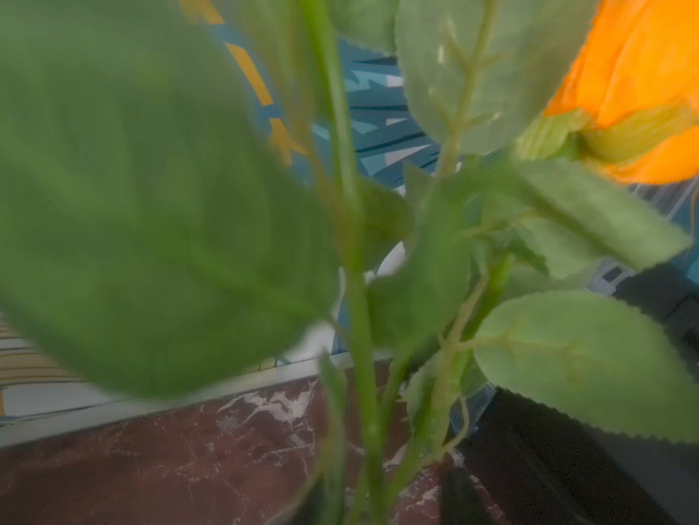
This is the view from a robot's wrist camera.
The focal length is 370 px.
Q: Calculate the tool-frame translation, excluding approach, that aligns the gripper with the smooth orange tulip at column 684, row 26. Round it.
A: Move the gripper 7 cm to the right and 10 cm up.
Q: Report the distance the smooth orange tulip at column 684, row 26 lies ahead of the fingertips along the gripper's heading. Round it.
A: About 4 cm.
